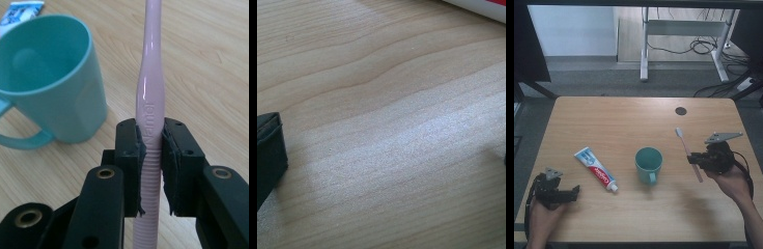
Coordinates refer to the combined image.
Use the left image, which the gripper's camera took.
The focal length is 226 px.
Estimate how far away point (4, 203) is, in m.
0.222
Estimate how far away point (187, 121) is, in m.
0.243
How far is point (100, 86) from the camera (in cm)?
21.0
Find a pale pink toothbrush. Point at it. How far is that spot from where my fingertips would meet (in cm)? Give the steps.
Where the fingertips would meet: at (147, 137), depth ≈ 11.2 cm
Pale pink toothbrush: at (149, 97), depth ≈ 9.5 cm
Forward = object depth − fingertip depth = 9.5 − 11.2 = -1.7 cm
Right of the fingertips ≈ 0.0 cm
Down from the fingertips ≈ -1.8 cm
Distance = √(forward² + right² + down²) = √((-1.7)² + 0.0² + (-1.8)²) = 2.5 cm
